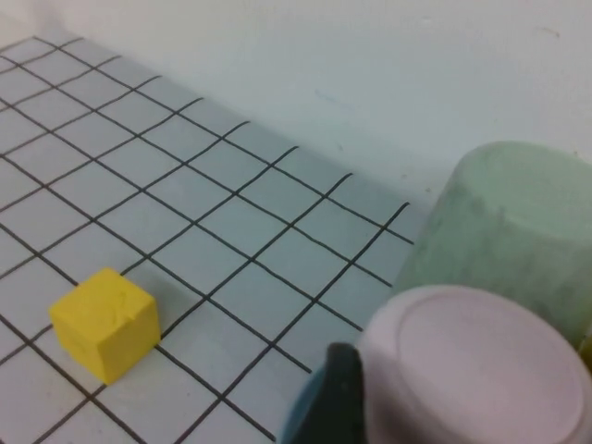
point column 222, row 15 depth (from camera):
14.7in
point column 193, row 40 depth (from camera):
16.0in
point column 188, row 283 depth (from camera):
12.3in
